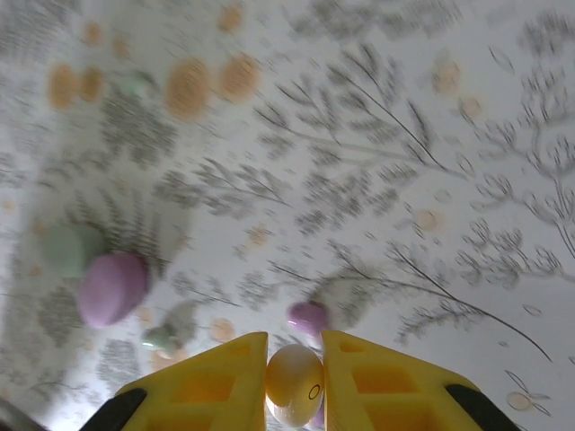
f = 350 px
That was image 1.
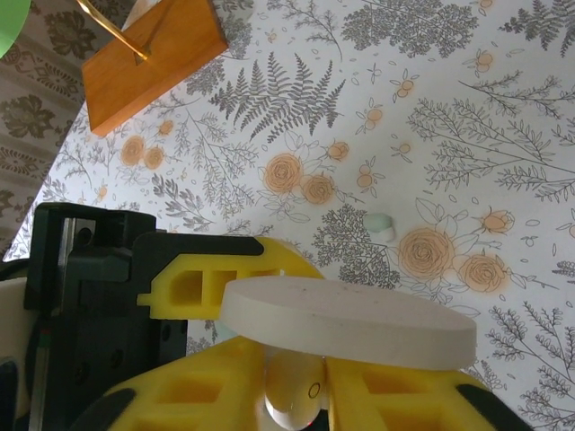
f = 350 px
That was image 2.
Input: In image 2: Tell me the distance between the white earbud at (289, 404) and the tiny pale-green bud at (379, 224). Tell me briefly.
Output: 20.5 centimetres
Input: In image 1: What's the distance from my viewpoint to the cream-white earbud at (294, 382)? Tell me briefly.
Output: 8.5 centimetres.
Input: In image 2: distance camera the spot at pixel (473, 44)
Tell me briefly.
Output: It's about 28.9 centimetres away.
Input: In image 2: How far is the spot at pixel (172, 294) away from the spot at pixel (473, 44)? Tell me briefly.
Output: Close to 31.1 centimetres.
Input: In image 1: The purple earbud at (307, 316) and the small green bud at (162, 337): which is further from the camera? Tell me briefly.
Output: The more distant is the small green bud.
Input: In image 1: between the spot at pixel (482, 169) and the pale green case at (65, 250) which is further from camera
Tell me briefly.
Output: The pale green case at (65, 250), it's more distant.
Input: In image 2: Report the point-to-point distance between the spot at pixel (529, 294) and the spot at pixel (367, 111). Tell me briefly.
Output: Looks like 19.2 centimetres.
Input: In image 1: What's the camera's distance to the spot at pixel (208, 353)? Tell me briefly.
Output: I'd estimate 7.8 centimetres.
